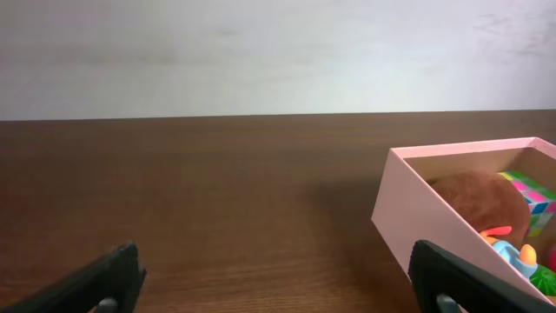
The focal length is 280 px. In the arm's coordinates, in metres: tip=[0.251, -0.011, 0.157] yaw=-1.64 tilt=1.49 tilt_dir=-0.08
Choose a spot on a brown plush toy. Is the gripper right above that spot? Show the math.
Brown plush toy: pixel (481, 195)
Going straight down, the gripper lands: below the picture
Gap right in the picture ≈ 0.205 m
Gap up in the picture ≈ 0.155 m
Picture right, in the arm's axes = (cos(yaw), sin(yaw)) = (cos(-1.64), sin(-1.64)) = (-0.069, -0.998)
Picture up, in the arm's axes = (-sin(yaw), cos(yaw)) = (0.998, -0.069)
Move = gap right × picture right + gap up × picture up = 0.205 × (-0.069, -0.998) + 0.155 × (0.998, -0.069) = (0.141, -0.215) m
Goal = tip + move = (0.251, -0.011) + (0.141, -0.215) = (0.392, -0.226) m
Length of the move = √(0.141² + (-0.215)²) = 0.257 m
Lined up (within 0.02 m)? 0.257 ≥ 0.02, so no
